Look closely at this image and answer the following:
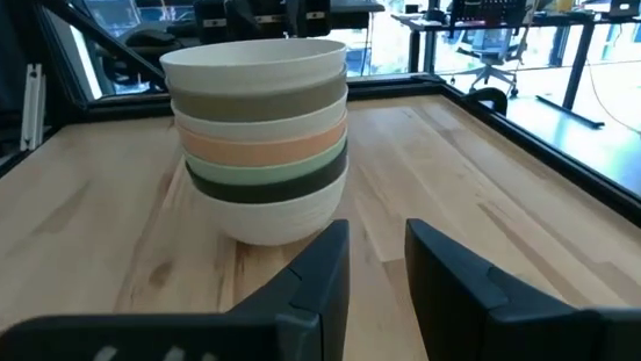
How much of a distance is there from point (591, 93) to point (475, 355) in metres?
4.30

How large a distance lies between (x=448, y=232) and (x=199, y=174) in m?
0.25

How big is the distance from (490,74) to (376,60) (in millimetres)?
1140

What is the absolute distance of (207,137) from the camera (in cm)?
29.1

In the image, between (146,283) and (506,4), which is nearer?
(146,283)

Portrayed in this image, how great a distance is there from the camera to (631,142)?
2.47m

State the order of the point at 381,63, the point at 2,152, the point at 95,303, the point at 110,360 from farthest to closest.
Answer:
1. the point at 381,63
2. the point at 2,152
3. the point at 95,303
4. the point at 110,360

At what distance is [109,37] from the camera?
672 mm

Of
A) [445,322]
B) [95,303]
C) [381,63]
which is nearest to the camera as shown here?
[445,322]

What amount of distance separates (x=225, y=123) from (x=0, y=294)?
0.846ft

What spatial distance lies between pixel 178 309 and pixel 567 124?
325.5 centimetres

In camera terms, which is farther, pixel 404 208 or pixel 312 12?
pixel 312 12

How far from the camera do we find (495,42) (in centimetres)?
342.0

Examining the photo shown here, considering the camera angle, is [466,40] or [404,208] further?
[466,40]

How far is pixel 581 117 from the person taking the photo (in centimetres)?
285.9

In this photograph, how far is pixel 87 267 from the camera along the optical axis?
0.37 metres

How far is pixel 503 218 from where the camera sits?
0.40 metres

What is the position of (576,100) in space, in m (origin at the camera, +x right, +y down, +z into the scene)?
(2.348, -0.735, 3.269)

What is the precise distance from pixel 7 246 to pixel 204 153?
0.860 ft

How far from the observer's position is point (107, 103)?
29.79 inches

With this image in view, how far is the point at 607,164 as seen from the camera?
87.75 inches

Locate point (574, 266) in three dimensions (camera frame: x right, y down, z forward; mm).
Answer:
(233, 79, 331)

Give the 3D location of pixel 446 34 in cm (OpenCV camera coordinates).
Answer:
(85.2, -98.8, 246.4)
